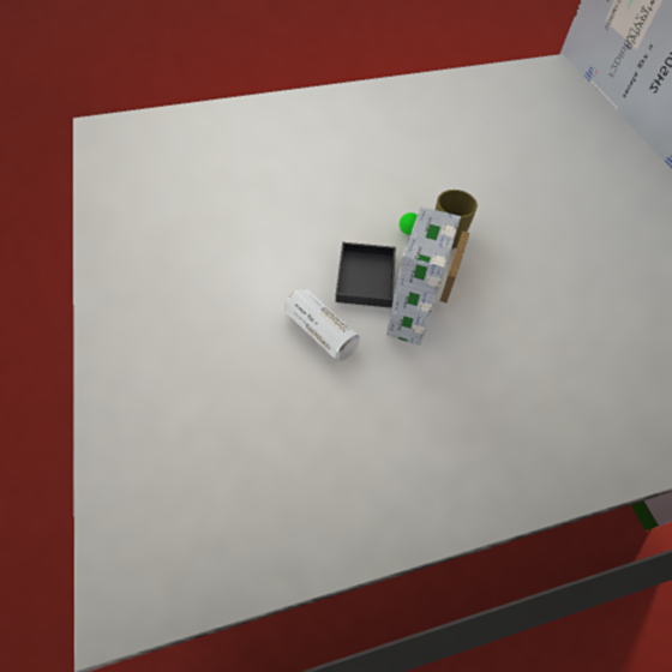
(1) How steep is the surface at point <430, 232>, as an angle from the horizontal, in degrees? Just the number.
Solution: 0
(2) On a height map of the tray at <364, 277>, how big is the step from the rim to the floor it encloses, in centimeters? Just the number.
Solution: 1.9
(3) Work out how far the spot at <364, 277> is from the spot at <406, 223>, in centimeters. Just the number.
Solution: 13.7
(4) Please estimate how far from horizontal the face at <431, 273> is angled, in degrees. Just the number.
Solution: 90
